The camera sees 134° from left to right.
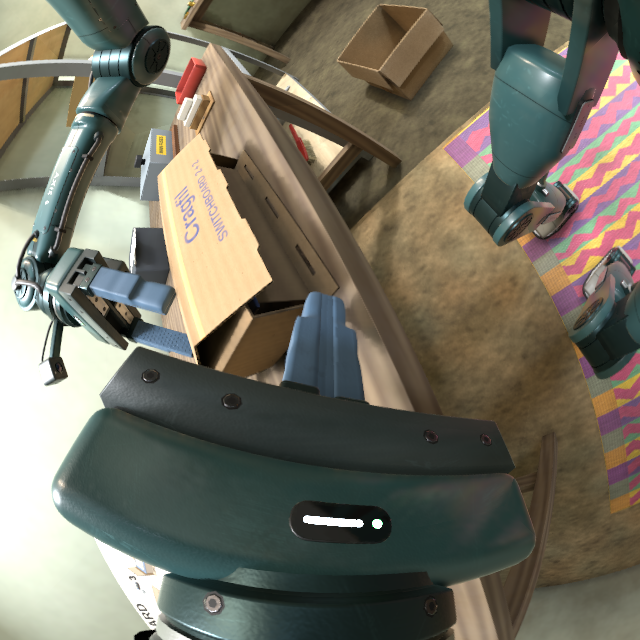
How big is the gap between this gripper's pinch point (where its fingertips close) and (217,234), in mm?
80

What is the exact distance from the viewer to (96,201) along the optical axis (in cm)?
57.9

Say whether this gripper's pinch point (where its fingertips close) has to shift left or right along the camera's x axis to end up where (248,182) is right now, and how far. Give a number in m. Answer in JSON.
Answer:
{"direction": "left", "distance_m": 0.072}

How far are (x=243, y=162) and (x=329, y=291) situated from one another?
0.603 ft

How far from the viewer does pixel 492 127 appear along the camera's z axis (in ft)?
0.745

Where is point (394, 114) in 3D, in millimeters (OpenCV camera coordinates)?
(321, -885, 920)

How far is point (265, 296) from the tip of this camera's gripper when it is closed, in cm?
3.8

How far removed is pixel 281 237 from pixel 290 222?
15 mm

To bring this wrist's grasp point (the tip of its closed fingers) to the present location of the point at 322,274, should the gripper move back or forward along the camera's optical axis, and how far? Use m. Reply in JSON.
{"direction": "forward", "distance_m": 0.029}

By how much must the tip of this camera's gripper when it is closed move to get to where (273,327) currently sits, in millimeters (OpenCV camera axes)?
(-29, 10, 10)

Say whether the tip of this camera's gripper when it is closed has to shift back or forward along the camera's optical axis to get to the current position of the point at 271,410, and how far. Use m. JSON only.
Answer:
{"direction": "back", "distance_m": 0.094}

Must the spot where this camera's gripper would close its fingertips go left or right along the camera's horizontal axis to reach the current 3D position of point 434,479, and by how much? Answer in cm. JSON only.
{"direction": "right", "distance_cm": 2.5}

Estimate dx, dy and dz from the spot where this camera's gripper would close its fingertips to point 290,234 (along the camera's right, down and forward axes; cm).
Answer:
(-2.4, -6.0, 5.0)

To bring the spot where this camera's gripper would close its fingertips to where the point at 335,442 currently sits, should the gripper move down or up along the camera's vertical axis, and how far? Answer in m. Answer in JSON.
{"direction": "down", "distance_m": 0.032}

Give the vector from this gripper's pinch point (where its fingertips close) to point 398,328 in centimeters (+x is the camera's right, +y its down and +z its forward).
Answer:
(4.9, 1.1, 2.0)

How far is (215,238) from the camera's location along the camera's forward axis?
0.511ft

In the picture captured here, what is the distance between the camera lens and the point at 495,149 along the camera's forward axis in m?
0.252

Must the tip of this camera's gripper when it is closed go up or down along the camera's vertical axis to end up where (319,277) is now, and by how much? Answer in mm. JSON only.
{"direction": "up", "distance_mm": 23}

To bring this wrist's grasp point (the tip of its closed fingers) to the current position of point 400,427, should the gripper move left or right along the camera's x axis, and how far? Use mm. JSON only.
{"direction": "right", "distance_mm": 19}

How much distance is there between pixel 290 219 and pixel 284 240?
0.017m
